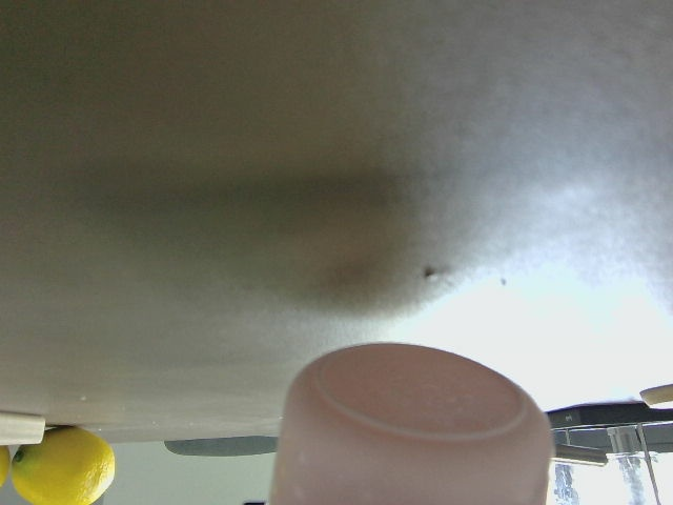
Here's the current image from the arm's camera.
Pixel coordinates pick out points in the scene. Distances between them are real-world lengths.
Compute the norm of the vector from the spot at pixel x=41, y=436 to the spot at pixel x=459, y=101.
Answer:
approx 36.0 centimetres
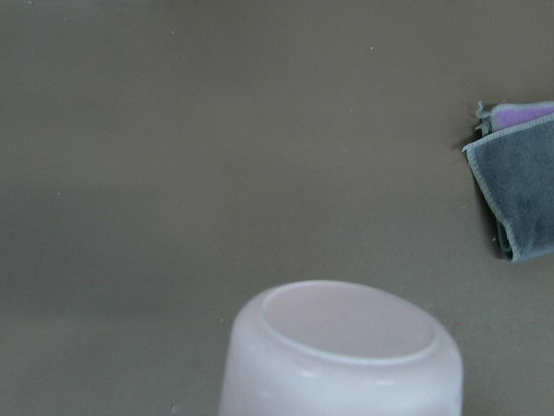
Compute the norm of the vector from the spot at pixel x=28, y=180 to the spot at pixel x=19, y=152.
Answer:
approx 2.3 centimetres
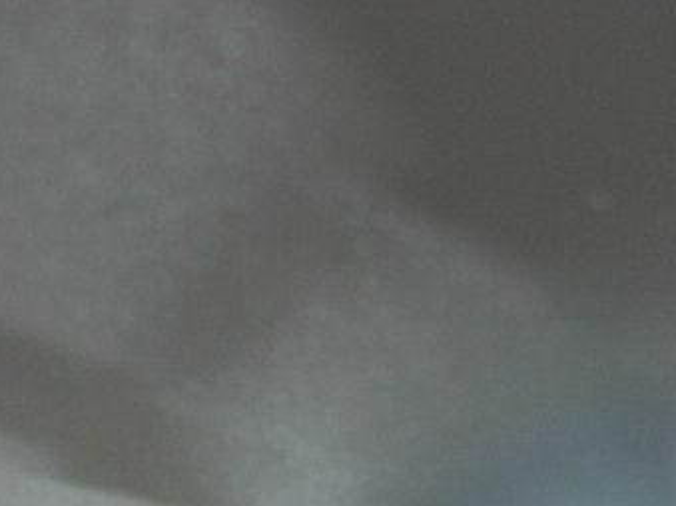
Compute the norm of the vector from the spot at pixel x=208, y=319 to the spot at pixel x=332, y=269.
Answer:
approx 1.2 centimetres
